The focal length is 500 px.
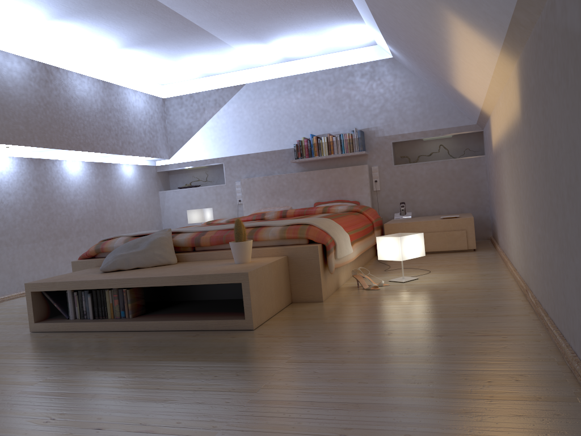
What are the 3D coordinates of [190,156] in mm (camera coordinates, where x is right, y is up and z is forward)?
(-1343, 822, 6785)

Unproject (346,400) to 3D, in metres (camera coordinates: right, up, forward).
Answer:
(0.18, -0.59, 1.61)

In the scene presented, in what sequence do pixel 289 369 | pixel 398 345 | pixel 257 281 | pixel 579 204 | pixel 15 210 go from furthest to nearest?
pixel 15 210 → pixel 257 281 → pixel 398 345 → pixel 289 369 → pixel 579 204

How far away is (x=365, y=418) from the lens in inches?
58.0

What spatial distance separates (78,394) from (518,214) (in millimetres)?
2503

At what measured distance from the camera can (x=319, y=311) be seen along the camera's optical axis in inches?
115

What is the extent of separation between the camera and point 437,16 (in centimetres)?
287

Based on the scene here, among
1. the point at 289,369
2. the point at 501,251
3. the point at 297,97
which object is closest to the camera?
the point at 289,369

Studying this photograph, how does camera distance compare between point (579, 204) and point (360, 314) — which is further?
point (360, 314)

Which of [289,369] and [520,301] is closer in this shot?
[289,369]

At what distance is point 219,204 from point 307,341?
14.9 feet

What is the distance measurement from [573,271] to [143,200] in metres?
5.75

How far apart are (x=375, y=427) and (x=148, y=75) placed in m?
5.78

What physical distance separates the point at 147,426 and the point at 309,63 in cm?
533

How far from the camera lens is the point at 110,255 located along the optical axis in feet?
11.3

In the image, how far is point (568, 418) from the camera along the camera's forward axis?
135cm

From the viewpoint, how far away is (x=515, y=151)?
9.47 ft

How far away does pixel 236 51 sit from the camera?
568 cm

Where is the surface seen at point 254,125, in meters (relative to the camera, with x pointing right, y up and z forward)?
(-0.46, 1.19, 6.47)

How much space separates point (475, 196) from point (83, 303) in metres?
4.33

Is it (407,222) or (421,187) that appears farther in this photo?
(421,187)

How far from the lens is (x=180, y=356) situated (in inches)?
89.9

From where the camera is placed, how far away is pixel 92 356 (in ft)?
7.95
